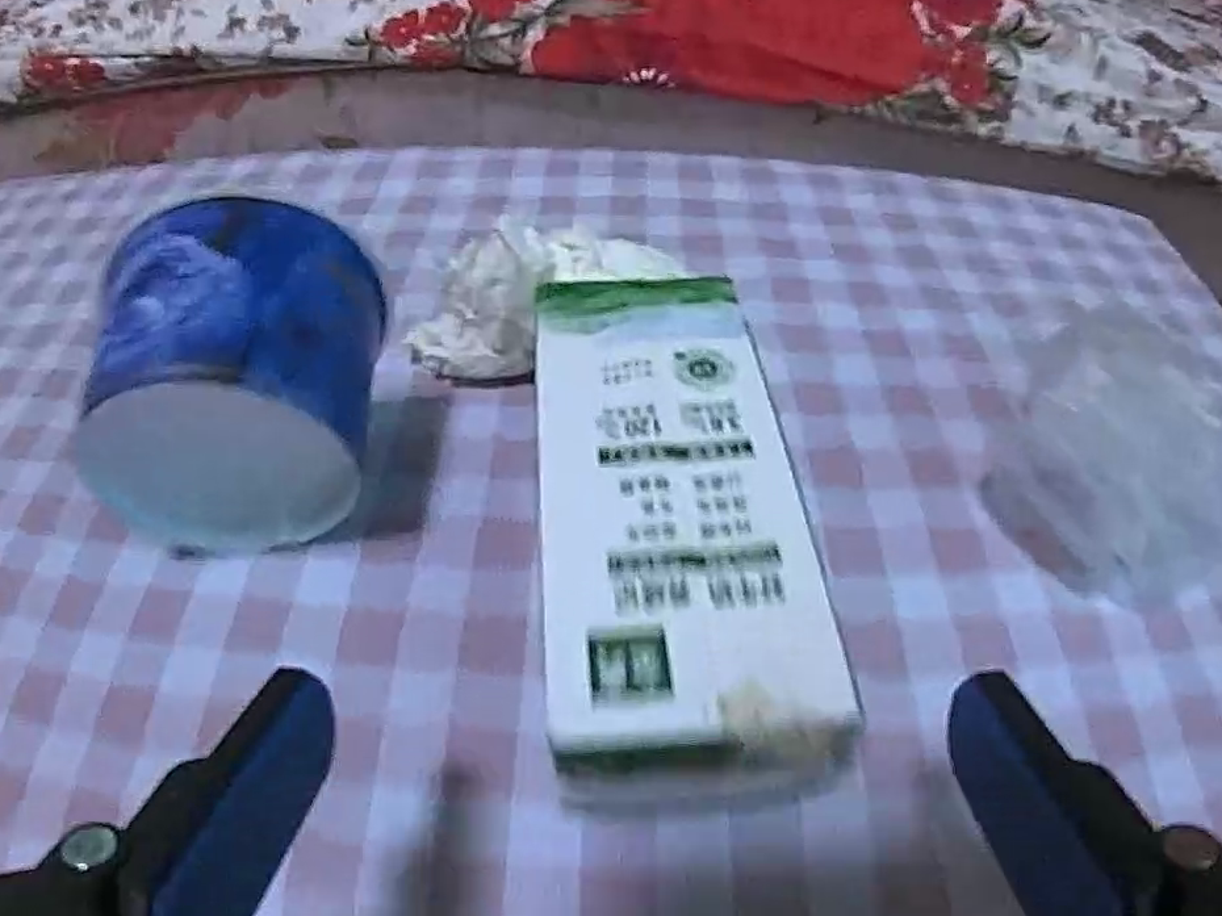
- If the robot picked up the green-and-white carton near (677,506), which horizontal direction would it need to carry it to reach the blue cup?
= left
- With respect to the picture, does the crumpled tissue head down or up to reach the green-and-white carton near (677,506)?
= down
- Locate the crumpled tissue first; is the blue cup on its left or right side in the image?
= left
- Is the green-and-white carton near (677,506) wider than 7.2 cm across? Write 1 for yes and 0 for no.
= 0
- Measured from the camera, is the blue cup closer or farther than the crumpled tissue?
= closer
